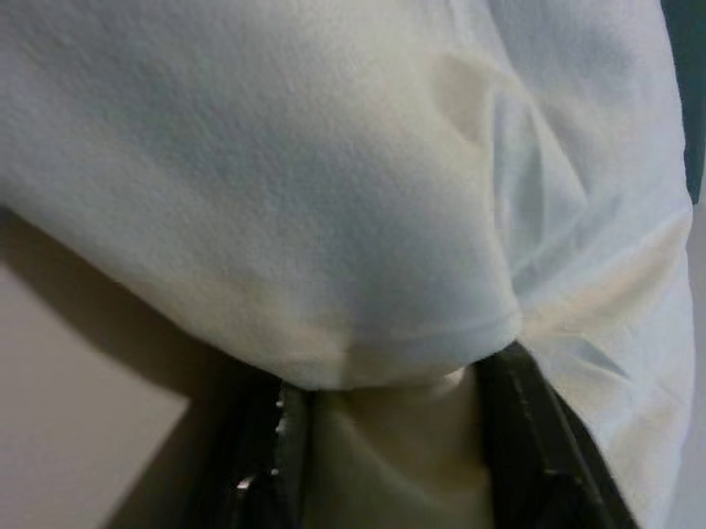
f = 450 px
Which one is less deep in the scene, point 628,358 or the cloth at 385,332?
The cloth at 385,332.

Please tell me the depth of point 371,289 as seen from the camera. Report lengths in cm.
6.7 cm.

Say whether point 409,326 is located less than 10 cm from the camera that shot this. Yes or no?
Yes.

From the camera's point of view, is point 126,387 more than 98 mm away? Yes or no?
No.

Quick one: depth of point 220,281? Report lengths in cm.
6.2 cm.

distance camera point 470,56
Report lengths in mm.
80 mm.

